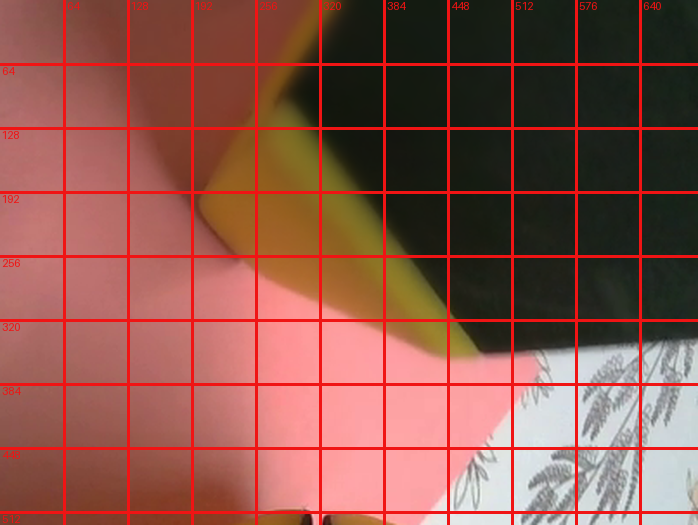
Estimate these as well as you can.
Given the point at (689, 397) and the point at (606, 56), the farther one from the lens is the point at (689, 397).
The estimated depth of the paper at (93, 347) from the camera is 9cm.
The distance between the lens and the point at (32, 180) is 8cm.
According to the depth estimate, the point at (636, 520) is 17cm from the camera.
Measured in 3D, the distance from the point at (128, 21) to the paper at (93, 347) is 4cm.
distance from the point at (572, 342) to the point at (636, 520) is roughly 12cm
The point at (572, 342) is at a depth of 7cm.
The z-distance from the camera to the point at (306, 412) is 11cm.
